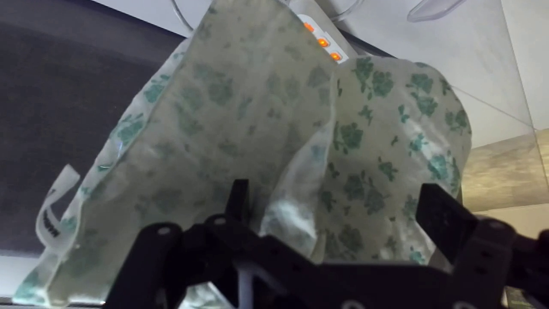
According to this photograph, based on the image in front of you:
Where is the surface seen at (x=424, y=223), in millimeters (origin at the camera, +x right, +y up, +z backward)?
(73, -33, -154)

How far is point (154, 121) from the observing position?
0.485 ft

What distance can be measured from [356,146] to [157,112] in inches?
4.20

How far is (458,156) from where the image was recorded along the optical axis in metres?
0.177

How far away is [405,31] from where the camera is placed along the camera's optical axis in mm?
537

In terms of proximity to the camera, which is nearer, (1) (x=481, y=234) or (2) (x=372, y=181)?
(1) (x=481, y=234)

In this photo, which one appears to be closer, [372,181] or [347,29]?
[372,181]

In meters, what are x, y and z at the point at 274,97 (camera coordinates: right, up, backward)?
(-0.001, 0.033, -0.179)

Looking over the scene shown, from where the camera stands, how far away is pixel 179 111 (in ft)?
0.505

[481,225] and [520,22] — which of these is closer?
[481,225]

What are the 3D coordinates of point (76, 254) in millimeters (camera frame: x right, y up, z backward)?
(-81, -40, -128)

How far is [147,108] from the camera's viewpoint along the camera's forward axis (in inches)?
5.91

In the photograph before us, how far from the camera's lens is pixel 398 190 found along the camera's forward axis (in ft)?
0.573

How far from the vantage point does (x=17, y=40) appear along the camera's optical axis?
487 millimetres

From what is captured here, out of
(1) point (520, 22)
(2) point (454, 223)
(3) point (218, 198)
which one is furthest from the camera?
(1) point (520, 22)

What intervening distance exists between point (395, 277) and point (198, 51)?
0.135m

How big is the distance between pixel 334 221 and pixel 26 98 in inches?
20.79

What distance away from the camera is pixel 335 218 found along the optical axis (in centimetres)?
17.2

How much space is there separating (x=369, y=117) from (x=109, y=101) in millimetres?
489

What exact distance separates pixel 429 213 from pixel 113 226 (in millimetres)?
144

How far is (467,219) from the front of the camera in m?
0.125

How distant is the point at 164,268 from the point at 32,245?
469 mm

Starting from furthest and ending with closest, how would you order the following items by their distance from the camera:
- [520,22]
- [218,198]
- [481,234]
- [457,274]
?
1. [520,22]
2. [218,198]
3. [481,234]
4. [457,274]
